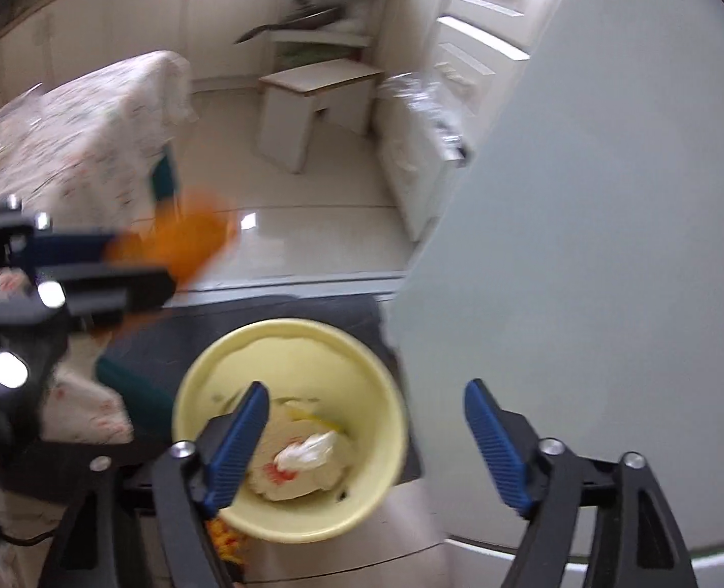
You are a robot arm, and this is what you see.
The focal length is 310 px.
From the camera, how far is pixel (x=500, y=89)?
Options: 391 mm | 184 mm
391 mm
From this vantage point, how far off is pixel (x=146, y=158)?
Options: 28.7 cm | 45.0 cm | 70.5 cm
28.7 cm
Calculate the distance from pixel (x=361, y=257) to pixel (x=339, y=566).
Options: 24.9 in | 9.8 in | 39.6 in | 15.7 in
24.9 in
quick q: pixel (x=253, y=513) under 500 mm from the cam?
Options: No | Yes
Yes
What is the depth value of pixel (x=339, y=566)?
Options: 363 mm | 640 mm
363 mm
